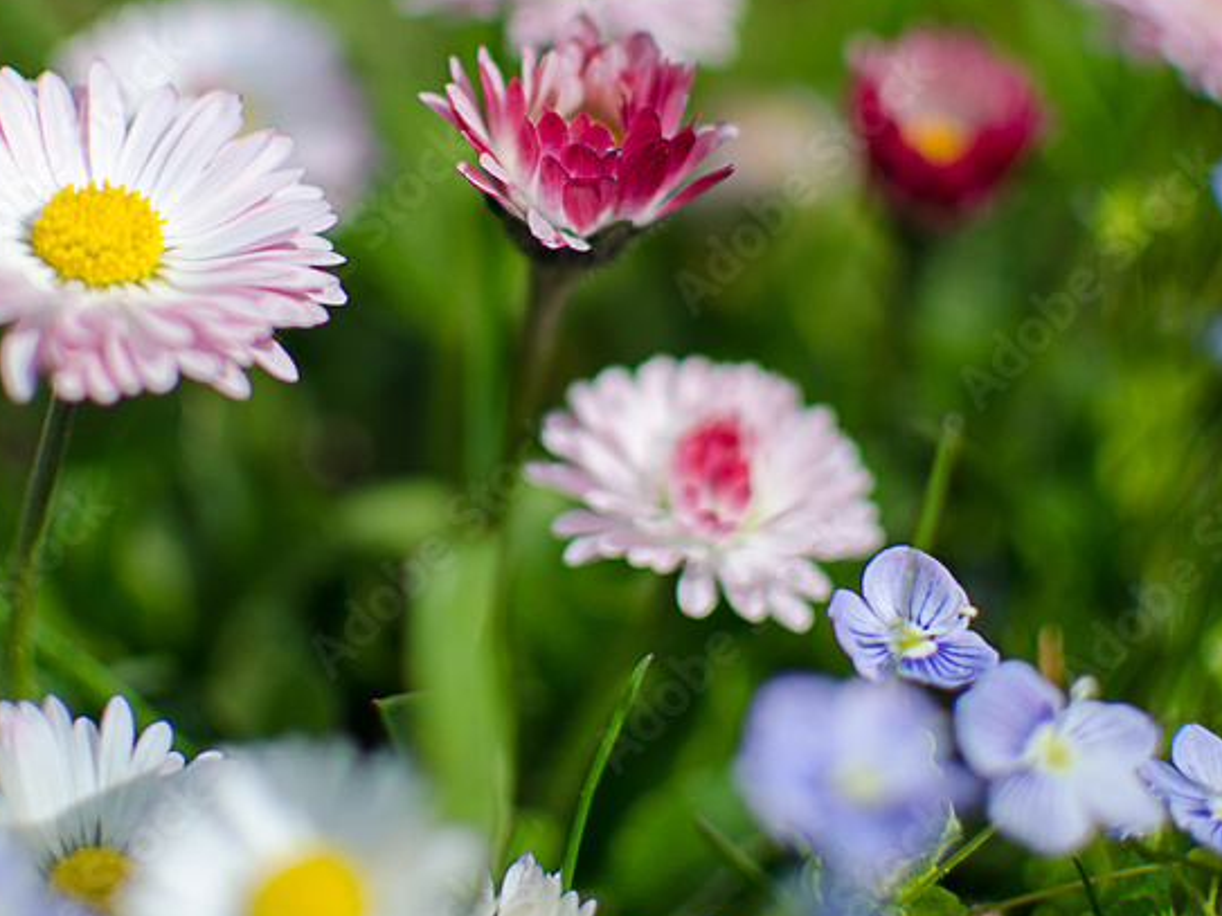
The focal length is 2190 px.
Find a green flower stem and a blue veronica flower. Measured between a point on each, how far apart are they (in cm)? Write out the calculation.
Green flower stem: pixel (32, 552), depth ≈ 14.5 cm
Blue veronica flower: pixel (851, 773), depth ≈ 12.6 cm
Difference in the image plane ≈ 5.2 cm
Depth difference = 14.5 − 12.6 = 1.9 cm
Total distance = √(difference in the image plane² + depth difference²) = √(5.2² + 1.9²) = 5.5 cm
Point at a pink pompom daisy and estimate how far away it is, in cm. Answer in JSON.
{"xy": [104, 235], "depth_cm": 14.2}
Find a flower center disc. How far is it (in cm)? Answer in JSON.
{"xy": [97, 235], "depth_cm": 14.2}
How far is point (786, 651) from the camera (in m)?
0.18
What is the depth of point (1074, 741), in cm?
13.2
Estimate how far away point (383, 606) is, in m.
0.19
